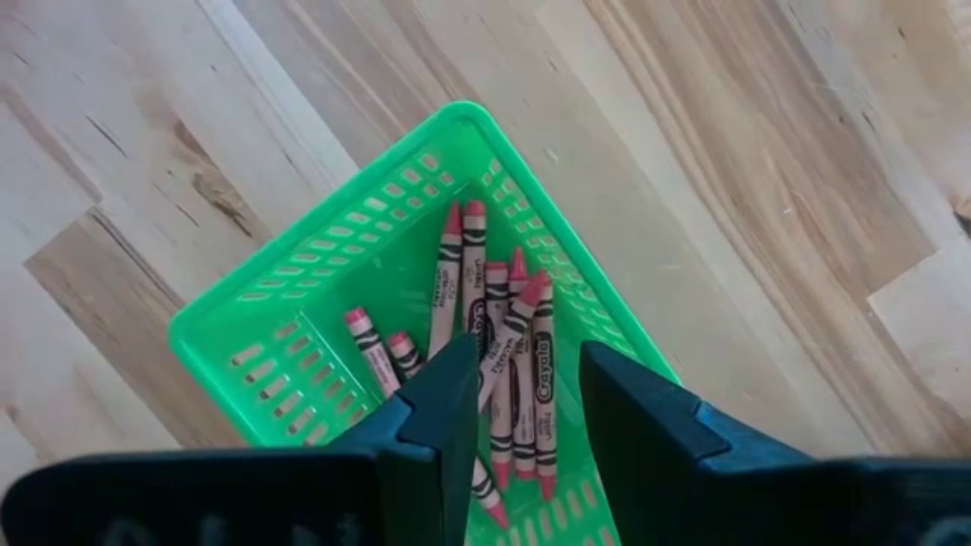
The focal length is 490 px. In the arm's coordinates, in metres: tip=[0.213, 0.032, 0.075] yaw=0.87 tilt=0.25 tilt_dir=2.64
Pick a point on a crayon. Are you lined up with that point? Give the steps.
Crayon: pixel (543, 358)
Spot straight below the gripper: (534, 301)
Gap right in the image ≈ 0.005 m
Gap up in the image ≈ -0.023 m
Image right, in the arm's axes = (cos(yaw), sin(yaw)) = (cos(0.87), sin(0.87)) = (0.645, 0.764)
Image up, in the arm's axes = (-sin(yaw), cos(yaw)) = (-0.764, 0.645)
Move = gap right · image right + gap up · image up = 0.005 · (0.645, 0.764) + (-0.023) · (-0.764, 0.645) = (0.021, -0.011) m
Target = tip + move = (0.213, 0.032) + (0.021, -0.011) = (0.234, 0.021) m
Length of the move = √(0.021² + (-0.011)²) = 0.024 m
Lined up (within 0.02 m)? 0.024 ≥ 0.02, so no
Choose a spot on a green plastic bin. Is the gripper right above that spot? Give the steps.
Green plastic bin: pixel (264, 348)
Spot straight below the gripper: (534, 301)
Gap right in the image ≈ -0.092 m
Gap up in the image ≈ -0.013 m
Image right, in the arm's axes = (cos(yaw), sin(yaw)) = (cos(0.87), sin(0.87)) = (0.645, 0.764)
Image up, in the arm's axes = (-sin(yaw), cos(yaw)) = (-0.764, 0.645)
Move = gap right · image right + gap up · image up = -0.092 · (0.645, 0.764) + (-0.013) · (-0.764, 0.645) = (-0.049, -0.079) m
Target = tip + move = (0.213, 0.032) + (-0.049, -0.079) = (0.164, -0.047) m
Length of the move = √((-0.049)² + (-0.079)²) = 0.093 m
Lined up (within 0.02 m)? 0.093 ≥ 0.02, so no
